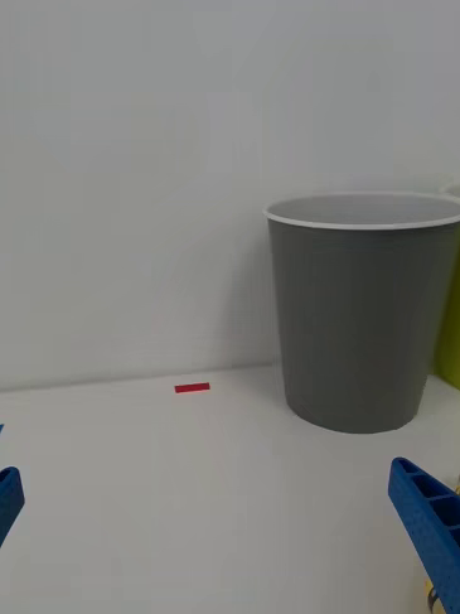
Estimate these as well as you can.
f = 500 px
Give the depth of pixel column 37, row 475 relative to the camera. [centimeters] 47.2 cm
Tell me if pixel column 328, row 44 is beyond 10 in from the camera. yes
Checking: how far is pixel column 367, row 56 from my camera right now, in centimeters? 57.6 cm
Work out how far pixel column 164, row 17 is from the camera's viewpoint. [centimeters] 52.6 cm
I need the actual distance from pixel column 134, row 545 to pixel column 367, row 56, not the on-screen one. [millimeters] 559 mm
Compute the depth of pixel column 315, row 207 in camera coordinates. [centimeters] 60.7 cm
